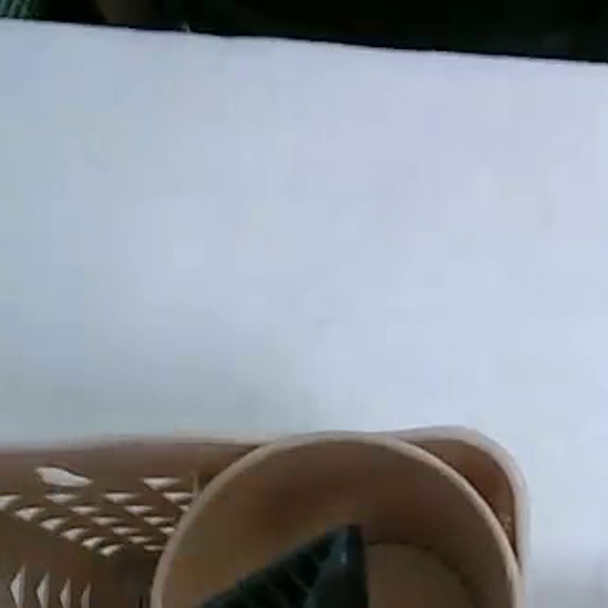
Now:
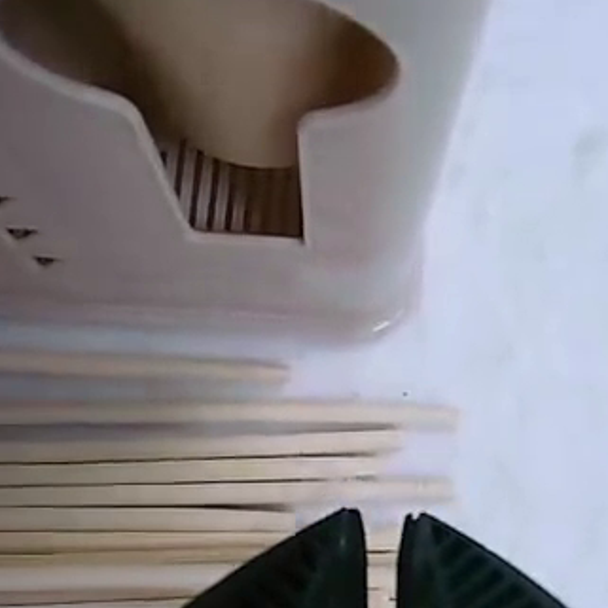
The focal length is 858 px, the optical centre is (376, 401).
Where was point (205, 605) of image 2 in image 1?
on the gripper
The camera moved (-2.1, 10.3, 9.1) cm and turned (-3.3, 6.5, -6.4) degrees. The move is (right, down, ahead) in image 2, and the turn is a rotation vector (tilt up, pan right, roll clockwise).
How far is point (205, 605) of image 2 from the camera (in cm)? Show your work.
Same point in image 1: it moves with the camera, so can't triangulate
Depth ≈ 11.0 cm
